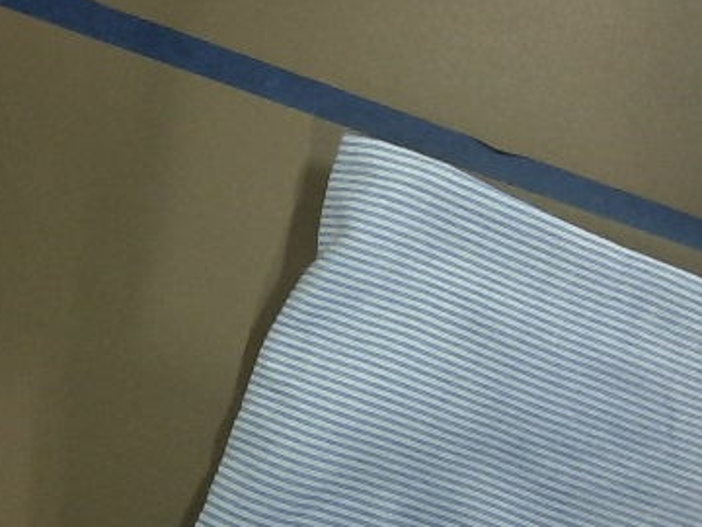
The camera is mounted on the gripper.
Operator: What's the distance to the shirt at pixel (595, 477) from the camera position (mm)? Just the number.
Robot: 265
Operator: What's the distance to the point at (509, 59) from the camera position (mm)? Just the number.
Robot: 271
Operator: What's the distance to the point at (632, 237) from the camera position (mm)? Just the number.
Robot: 278
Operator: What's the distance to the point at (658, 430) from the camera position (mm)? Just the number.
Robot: 272
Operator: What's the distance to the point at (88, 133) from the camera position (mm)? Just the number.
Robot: 239
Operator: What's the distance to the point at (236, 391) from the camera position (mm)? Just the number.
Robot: 245
